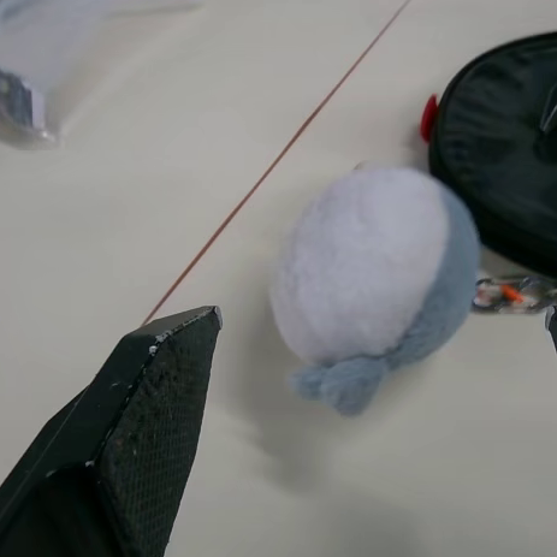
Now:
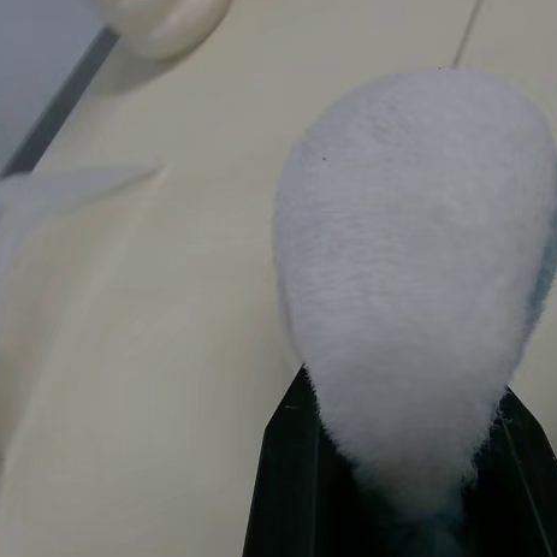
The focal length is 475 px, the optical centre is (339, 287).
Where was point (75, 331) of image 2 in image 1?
[131, 66]
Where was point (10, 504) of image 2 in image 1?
[75, 138]
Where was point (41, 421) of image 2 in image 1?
[102, 104]
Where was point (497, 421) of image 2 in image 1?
on the gripper
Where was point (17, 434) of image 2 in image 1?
[79, 108]
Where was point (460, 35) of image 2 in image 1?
out of view
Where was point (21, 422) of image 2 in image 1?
[82, 103]
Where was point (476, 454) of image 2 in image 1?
on the gripper
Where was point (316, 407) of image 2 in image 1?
on the gripper
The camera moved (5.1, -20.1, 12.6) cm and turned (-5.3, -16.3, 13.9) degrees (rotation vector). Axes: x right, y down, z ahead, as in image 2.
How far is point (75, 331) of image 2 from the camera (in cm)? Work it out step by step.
Match in image 1: (131, 66)
Lens distortion: small
With the camera's turn undone = (131, 66) rotated by (5.3, 16.3, -13.9) degrees = (223, 73)
Disparity in y = 73 - 331 = -258 px
Pixels from centre = 73 - 287 = -214 px
Depth = (focal length · move down - pixels from centre · move ahead) / disparity = (475 · (-20.1) - (-214) · 12.6) / (-258) = (-9547.5 - (-2696.4)) / (-258) = -6851.1 / (-258) = 26.6 cm
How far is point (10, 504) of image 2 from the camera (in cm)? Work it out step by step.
Match in image 1: (75, 138)
Lens distortion: too large to triangulate
Depth by eye ≈ 22.3 cm
